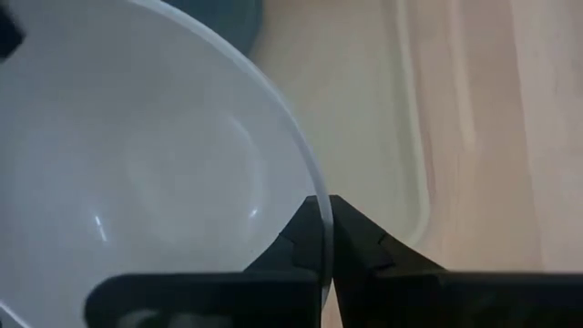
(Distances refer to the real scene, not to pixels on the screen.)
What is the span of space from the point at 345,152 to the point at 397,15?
0.529 ft

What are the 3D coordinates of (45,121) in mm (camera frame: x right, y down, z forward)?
(-107, -18, 126)

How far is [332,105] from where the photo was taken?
0.353 meters

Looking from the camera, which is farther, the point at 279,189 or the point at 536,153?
the point at 536,153

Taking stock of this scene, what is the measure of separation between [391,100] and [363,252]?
0.302 m

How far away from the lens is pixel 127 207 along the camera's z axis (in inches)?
5.62

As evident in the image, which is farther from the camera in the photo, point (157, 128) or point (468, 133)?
point (468, 133)

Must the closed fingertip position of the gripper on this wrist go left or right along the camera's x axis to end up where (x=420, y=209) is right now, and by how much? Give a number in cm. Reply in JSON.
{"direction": "right", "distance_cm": 13.3}

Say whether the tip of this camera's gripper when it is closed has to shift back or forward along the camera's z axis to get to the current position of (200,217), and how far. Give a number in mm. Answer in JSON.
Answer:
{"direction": "forward", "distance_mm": 31}

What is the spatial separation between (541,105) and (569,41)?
0.066 meters

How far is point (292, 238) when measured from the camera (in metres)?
0.071

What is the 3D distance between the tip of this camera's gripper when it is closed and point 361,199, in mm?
255

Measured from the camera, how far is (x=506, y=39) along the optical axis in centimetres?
30.6

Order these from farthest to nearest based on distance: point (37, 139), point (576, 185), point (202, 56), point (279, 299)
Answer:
point (576, 185), point (37, 139), point (202, 56), point (279, 299)

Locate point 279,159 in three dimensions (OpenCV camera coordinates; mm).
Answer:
(-5, -1, 120)

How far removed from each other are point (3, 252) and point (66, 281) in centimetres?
2.8

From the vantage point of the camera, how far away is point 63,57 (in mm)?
113

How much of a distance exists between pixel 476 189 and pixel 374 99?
0.151 metres

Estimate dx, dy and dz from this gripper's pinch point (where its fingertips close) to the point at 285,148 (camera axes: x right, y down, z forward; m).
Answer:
(-0.013, -0.024, 0.006)

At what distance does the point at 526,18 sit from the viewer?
30.1 centimetres

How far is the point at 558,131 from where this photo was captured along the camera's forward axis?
0.301 meters

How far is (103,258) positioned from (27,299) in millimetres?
32

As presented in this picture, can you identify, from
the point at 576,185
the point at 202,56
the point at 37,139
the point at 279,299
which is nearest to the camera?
the point at 279,299

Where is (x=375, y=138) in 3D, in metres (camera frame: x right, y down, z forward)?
(0.099, -0.028, 0.343)

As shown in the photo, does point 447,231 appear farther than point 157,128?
Yes

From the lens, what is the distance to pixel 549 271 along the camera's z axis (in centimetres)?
31.4

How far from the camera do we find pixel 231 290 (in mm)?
34
